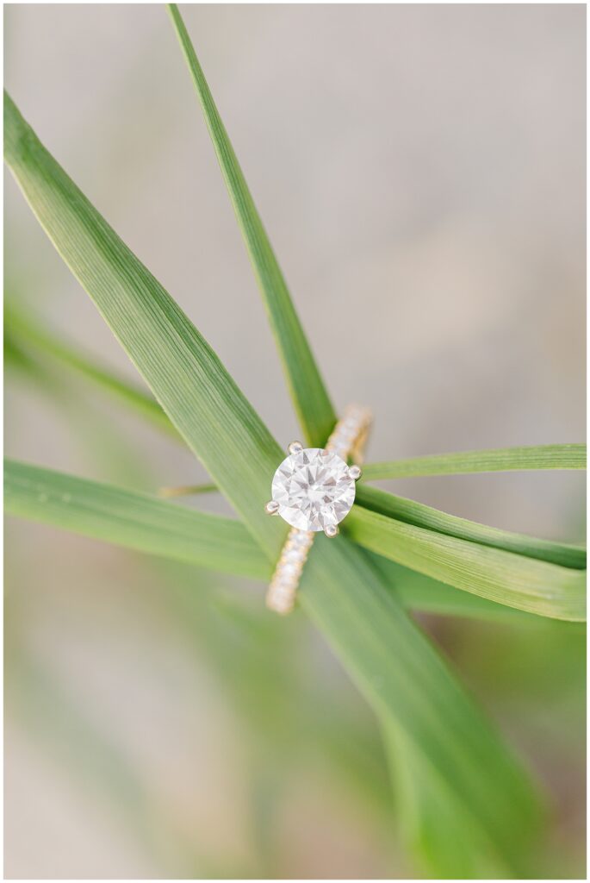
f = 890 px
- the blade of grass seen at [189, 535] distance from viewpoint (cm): 7.6
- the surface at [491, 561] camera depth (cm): 6.6
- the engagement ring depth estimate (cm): 7.1
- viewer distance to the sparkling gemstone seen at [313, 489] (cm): 7.2
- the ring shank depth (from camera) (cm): 7.6
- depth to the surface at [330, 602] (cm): 8.0
